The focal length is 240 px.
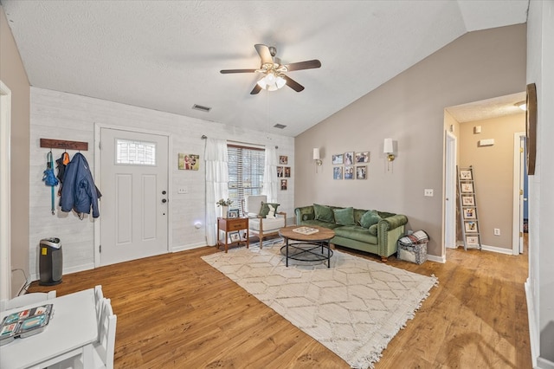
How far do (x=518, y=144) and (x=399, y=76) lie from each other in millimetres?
2268

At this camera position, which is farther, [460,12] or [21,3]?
[460,12]

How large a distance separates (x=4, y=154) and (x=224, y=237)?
320 centimetres

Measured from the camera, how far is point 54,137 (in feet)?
10.4

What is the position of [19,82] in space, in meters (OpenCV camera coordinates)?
(-2.86, -1.13, 2.61)

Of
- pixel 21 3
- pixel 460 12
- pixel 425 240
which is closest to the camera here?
pixel 21 3

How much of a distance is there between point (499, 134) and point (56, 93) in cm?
695

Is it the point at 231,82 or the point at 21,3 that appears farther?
the point at 231,82

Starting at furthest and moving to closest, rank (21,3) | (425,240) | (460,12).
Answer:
(425,240)
(460,12)
(21,3)

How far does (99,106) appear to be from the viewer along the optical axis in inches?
138

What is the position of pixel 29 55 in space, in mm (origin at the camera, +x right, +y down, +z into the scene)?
(-2756, -1443, 2621)

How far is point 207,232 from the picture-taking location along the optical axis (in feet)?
15.2

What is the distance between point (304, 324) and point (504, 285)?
263 centimetres

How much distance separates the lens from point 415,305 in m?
2.43

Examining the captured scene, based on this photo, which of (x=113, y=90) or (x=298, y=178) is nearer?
(x=113, y=90)

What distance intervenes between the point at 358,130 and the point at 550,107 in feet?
10.7

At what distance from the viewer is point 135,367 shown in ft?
5.47

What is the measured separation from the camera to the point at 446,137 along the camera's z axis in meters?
3.90

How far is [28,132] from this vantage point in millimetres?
2963

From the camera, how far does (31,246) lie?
9.96 ft

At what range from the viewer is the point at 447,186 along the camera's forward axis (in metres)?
4.32

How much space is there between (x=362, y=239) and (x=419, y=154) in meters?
1.72

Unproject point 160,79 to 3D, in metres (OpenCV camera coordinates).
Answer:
(-1.63, -1.48, 3.30)
